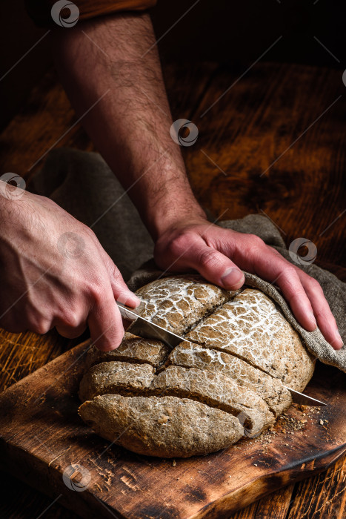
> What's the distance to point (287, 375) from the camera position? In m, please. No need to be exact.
0.76 m
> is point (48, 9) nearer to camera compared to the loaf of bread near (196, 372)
No
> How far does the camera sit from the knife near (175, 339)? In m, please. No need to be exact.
0.75 m
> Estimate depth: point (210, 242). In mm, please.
833 mm
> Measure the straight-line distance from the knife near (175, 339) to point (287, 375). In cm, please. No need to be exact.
11 cm
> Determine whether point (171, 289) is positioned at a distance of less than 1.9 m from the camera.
Yes
